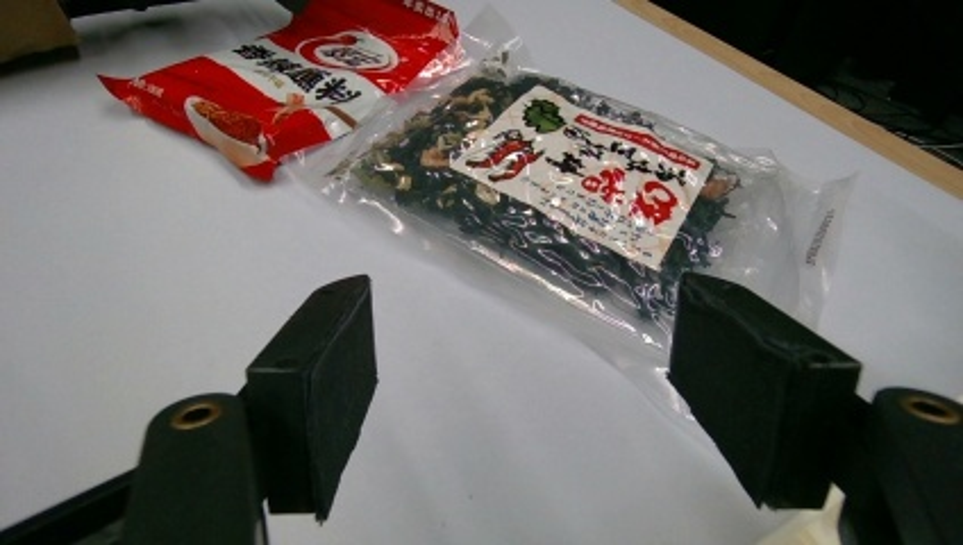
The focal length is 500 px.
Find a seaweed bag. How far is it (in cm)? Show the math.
Location: (596, 198)
Opposite edges: (365, 129), (824, 289)
Size in pixels = sqrt((824 - 365)^2 + (289 - 129)^2) = 486 px
Physical size ≈ 27.3 cm
Depth = focal length * physical size / size in pixels = 500 * 27.3 / 486 = 28.1 cm
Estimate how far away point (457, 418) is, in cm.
20.1
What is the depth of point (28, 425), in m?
0.19
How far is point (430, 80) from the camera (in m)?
0.35
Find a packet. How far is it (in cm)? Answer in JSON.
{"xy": [266, 96], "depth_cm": 32.1}
